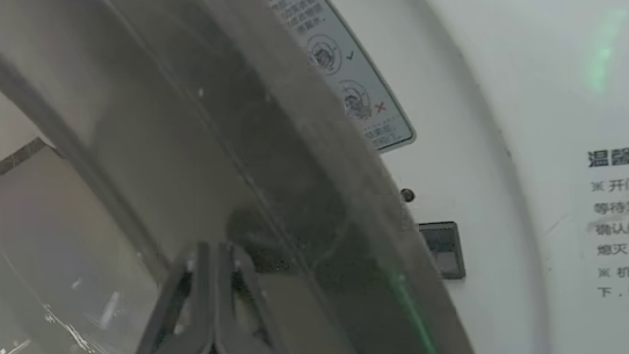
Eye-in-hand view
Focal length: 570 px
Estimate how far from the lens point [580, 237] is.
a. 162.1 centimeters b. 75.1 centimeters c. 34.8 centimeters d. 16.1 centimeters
d.
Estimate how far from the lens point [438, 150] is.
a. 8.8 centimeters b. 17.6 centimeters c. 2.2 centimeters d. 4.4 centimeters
b.
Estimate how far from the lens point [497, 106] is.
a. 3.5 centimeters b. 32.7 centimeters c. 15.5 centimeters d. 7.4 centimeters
c.
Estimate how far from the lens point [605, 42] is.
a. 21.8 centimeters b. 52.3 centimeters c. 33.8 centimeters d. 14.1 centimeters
d.
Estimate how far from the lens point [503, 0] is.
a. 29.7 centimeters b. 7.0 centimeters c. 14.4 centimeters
c.
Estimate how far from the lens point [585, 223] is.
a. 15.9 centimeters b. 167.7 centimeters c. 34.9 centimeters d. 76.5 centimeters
a.
